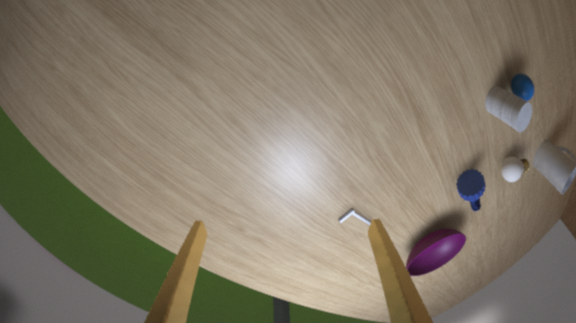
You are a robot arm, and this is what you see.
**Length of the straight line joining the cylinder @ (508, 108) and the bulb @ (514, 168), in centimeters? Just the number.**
15

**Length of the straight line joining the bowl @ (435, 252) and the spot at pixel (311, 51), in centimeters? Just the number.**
45

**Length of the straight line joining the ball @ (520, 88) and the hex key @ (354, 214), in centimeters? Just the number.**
30

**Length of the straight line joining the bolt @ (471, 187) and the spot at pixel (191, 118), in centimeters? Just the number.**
38

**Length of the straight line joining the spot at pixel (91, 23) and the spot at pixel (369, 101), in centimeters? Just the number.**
31

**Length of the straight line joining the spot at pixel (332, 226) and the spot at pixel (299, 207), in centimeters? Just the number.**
7

